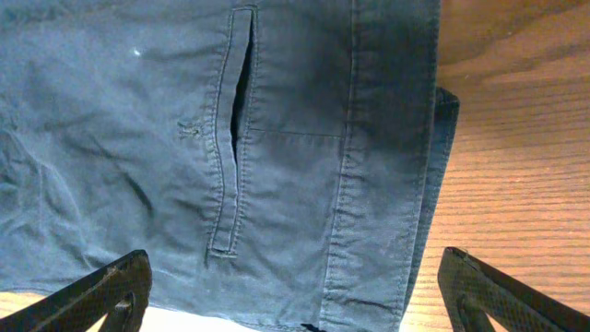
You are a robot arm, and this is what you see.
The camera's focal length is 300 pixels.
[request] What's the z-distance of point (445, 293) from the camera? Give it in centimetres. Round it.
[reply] 9 cm or so.
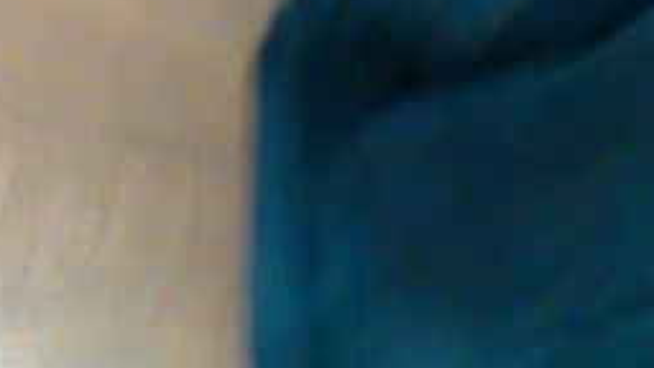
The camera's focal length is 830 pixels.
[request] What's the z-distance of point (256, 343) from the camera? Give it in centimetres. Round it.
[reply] 25 cm or so.
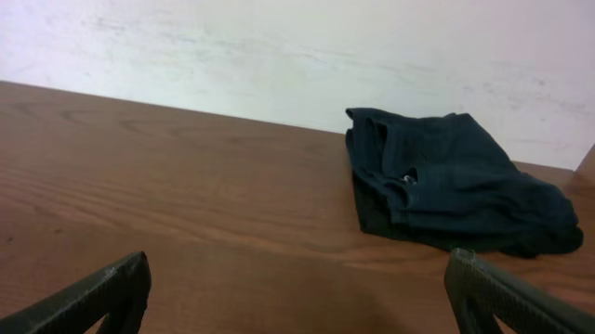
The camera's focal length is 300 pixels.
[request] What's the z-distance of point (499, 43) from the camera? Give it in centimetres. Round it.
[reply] 51 cm or so.
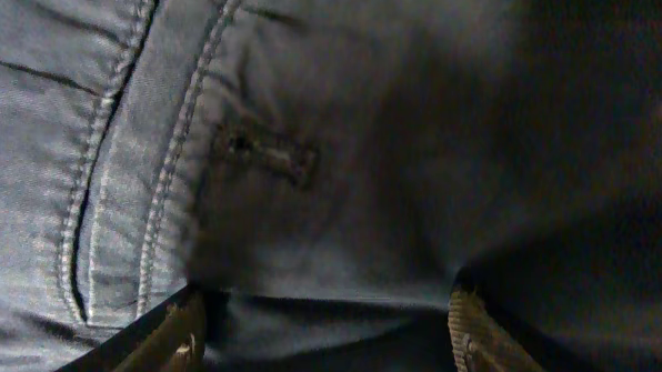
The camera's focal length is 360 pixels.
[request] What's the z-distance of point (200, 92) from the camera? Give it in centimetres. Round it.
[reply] 9 cm or so.
